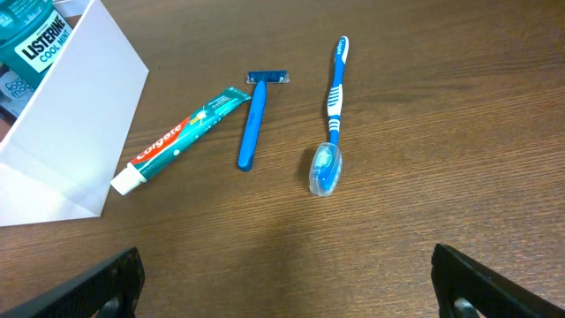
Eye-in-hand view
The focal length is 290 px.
To the gripper's fingertips, which is closer: the blue-and-white toothbrush seen at (324, 169) or the blue plastic razor seen at (261, 78)?
blue-and-white toothbrush
To bring the blue-and-white toothbrush seen at (324, 169) to the toothpaste seen at (152, 160), is the motion to the right or to the left in the image?
left
Which vertical direction in the frame gets the blue plastic razor seen at (261, 78) over to the toothpaste seen at (152, 160)?
down
